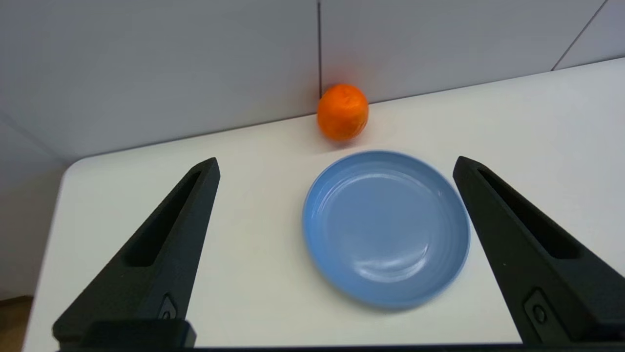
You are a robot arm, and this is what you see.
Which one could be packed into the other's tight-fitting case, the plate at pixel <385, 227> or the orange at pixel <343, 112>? The orange
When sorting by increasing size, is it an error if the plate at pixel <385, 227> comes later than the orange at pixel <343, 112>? No
